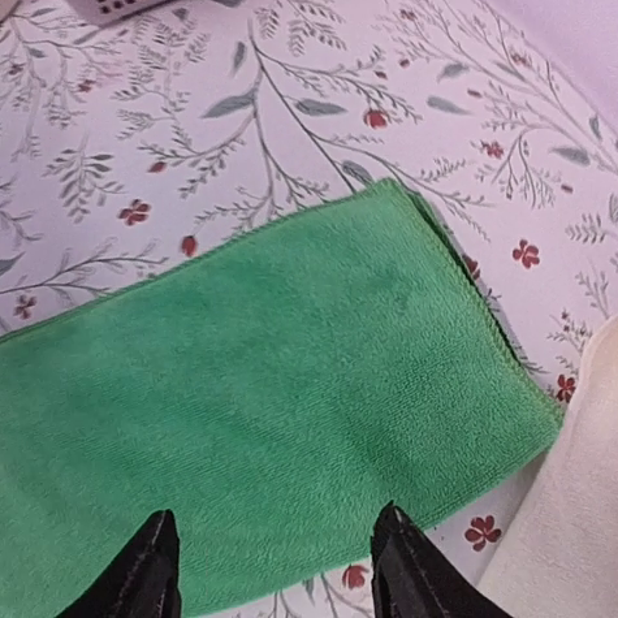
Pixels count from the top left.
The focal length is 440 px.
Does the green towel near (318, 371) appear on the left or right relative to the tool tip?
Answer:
Right.
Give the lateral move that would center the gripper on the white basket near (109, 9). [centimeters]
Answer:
Left: 12.5 cm.
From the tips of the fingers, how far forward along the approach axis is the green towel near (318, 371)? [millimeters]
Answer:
87 mm.
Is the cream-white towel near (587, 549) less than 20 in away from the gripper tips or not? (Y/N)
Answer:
Y.
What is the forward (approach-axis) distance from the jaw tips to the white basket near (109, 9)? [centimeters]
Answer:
28.6 cm.
